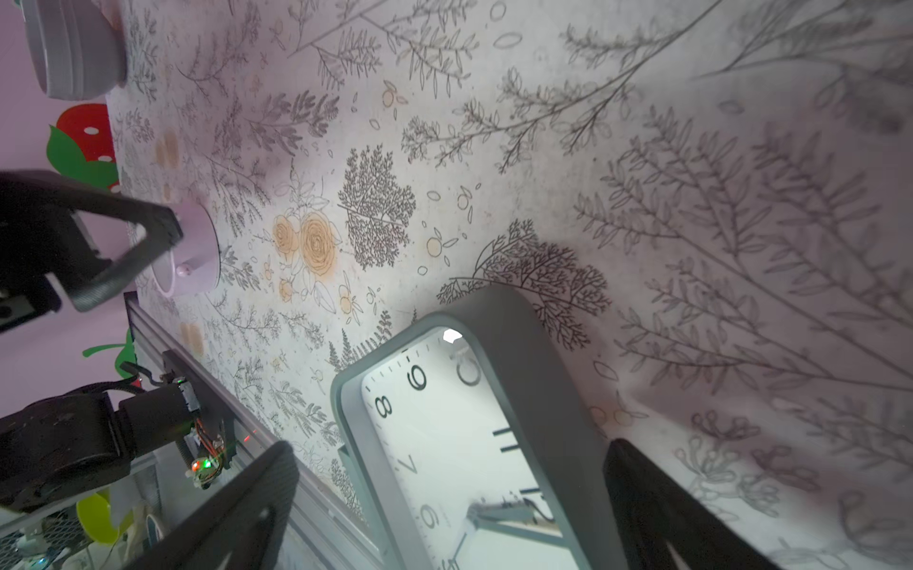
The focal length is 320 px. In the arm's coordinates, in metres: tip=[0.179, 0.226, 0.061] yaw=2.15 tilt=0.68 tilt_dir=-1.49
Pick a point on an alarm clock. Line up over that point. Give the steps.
Alarm clock: at (474, 434)
Where the gripper would land: (526, 388)
Gap right in the image ≈ -0.019 m
Gap up in the image ≈ -0.022 m
Image right, in the arm's axes = (cos(yaw), sin(yaw)) = (cos(2.15), sin(2.15)) = (-0.547, 0.837)
Image up, in the arm's axes = (-sin(yaw), cos(yaw)) = (-0.837, -0.547)
Move = gap right × image right + gap up × image up = -0.019 × (-0.547, 0.837) + (-0.022) × (-0.837, -0.547) = (0.029, -0.004) m
Target = tip + move = (0.179, 0.226) + (0.029, -0.004) = (0.208, 0.222) m
Length of the move = √(0.029² + (-0.004)²) = 0.029 m
Already lined up (within 0.02 m)? 0.029 ≥ 0.02, so no
